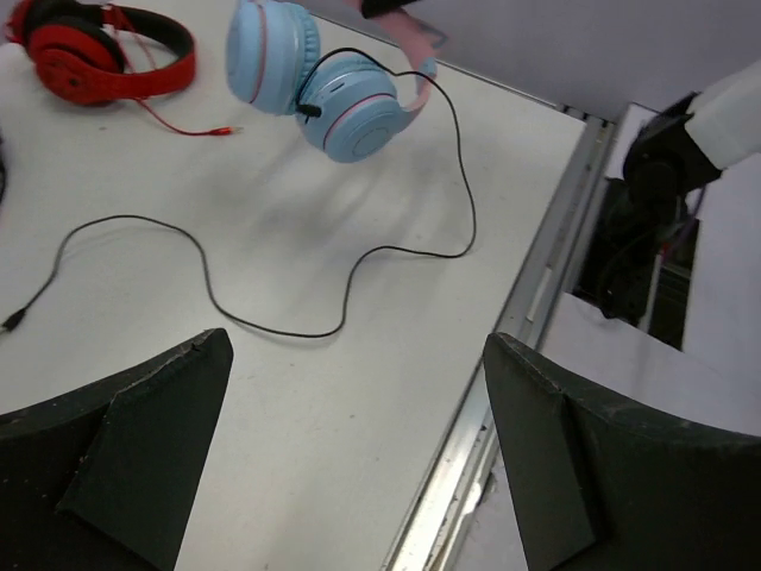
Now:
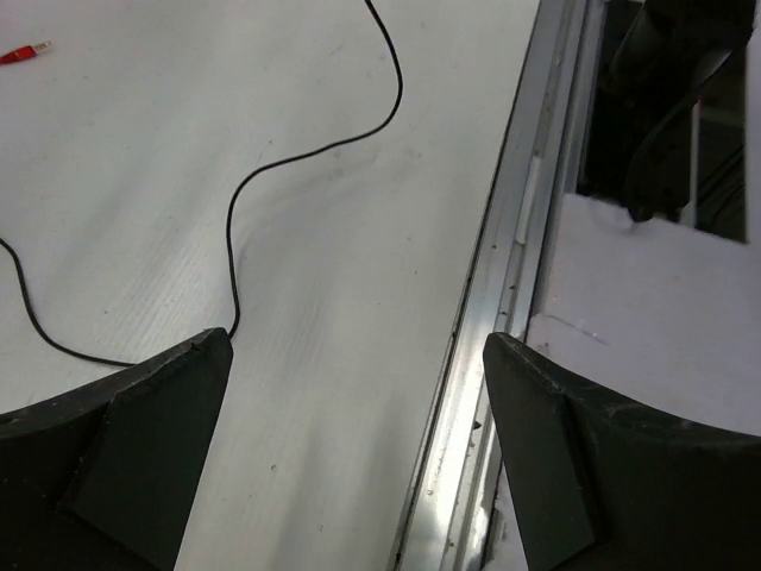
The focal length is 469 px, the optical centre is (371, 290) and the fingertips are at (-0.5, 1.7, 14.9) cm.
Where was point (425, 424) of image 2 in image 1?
[449, 421]
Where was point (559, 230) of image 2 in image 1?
[556, 315]
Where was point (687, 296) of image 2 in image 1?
[635, 373]
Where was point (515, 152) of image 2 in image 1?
[534, 262]
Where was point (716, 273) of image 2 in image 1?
[657, 363]
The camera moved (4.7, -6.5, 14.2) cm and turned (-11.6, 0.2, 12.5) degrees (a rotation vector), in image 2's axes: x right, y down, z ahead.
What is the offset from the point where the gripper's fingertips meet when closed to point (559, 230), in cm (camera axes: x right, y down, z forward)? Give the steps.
In image 1: (556, 315)
Lens distortion: small
With the camera's turn undone = (556, 315) rotated by (11.6, -0.2, -12.5) degrees = (548, 179)
Shift in y = 179 − 230 = -51 px
Pixels from centre = 179 − 290 = -111 px
Depth = (focal length × move down − pixels from centre × move ahead) / shift = (469 × (-6.5) − (-111) × 14.2) / (-51) = (-3048.5 − (-1576.2)) / (-51) = -1472.3 / (-51) = 28.9 cm
Right of the camera = (x − centre x) × depth / focal length = (559 − 371) × 28.9 / 469 = 11.6 cm
Down from the camera = (y − centre y) × depth / focal length = (230 − 290) × 28.9 / 469 = -3.7 cm
Offset = (right, down, depth) − fingertips = (11.6, -3.7, 28.9) − (-0.5, 1.7, 14.9) = (12.1, -5.4, 14.0) cm
If I closed now, would that point be between the fingertips? no
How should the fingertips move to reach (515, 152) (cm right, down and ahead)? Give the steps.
In image 1: (534, 262)
Lens distortion: small
With the camera's turn undone = (534, 262) rotated by (11.6, -0.2, -12.5) degrees = (518, 129)
Shift in y = 129 − 152 = -23 px
Pixels from centre = 129 − 290 = -161 px
Depth = (focal length × move down − pixels from centre × move ahead) / shift = (469 × (-6.5) − (-161) × 14.2) / (-23) = (-3048.5 − (-2286.2)) / (-23) = -762.3 / (-23) = 33.1 cm
Right of the camera = (x − centre x) × depth / focal length = (515 − 371) × 33.1 / 469 = 10.2 cm
Down from the camera = (y − centre y) × depth / focal length = (152 − 290) × 33.1 / 469 = -9.7 cm
Offset = (right, down, depth) − fingertips = (10.2, -9.7, 33.1) − (-0.5, 1.7, 14.9) = (10.7, -11.4, 18.2) cm
If I closed now, would that point be between the fingertips? no
